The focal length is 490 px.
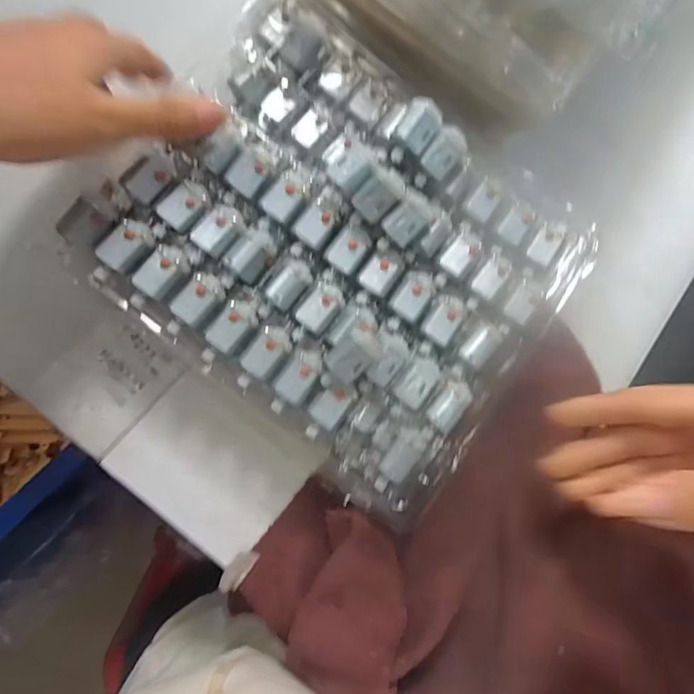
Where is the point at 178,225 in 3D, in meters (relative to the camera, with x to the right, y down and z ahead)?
(-0.085, -0.064, 0.255)

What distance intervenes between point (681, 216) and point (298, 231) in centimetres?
30.4

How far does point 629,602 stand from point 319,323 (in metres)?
0.247

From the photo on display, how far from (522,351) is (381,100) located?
17.0 centimetres

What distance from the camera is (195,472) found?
319 mm

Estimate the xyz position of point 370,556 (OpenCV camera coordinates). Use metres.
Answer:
(0.015, 0.117, 0.284)

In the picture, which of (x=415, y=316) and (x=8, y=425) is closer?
(x=415, y=316)

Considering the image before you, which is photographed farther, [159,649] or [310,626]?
[159,649]

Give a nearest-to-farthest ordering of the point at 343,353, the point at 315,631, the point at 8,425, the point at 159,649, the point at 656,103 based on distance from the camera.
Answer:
the point at 343,353 < the point at 315,631 < the point at 656,103 < the point at 159,649 < the point at 8,425

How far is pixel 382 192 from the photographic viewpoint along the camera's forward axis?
0.244 m

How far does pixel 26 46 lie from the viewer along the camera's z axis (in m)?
0.196

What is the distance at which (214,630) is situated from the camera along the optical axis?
16.87 inches

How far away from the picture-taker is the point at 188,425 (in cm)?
31.4

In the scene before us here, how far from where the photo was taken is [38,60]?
0.653 ft

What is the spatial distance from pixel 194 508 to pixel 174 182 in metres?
0.196

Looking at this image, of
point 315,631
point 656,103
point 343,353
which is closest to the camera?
point 343,353

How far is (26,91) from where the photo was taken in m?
0.194

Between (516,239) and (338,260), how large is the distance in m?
0.101

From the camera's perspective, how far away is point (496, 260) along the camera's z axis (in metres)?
0.264

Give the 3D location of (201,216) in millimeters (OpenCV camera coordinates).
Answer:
(-75, -70, 260)

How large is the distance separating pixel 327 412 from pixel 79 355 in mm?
170

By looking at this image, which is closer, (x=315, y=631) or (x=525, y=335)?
(x=525, y=335)

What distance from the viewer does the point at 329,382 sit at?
0.254 meters
